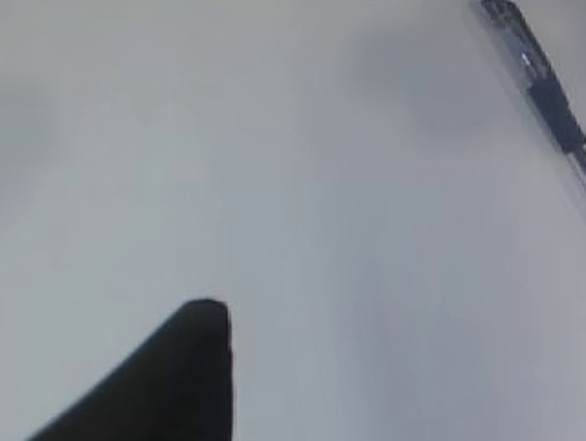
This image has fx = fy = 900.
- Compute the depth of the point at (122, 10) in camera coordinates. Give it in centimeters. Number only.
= 33.7
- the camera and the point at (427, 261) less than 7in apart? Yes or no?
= no
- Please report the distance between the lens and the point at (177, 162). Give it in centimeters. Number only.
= 33.3
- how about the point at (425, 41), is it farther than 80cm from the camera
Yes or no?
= no
